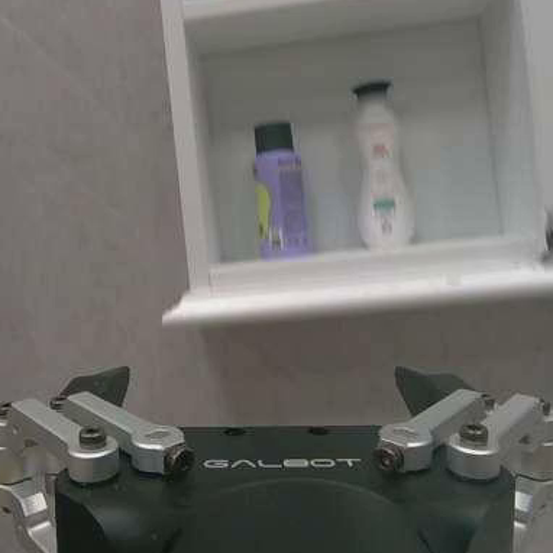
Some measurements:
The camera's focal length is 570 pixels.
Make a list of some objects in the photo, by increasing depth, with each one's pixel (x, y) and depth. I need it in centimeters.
- purple bottle: [283, 225]; 49.9 cm
- white bottle: [385, 214]; 50.2 cm

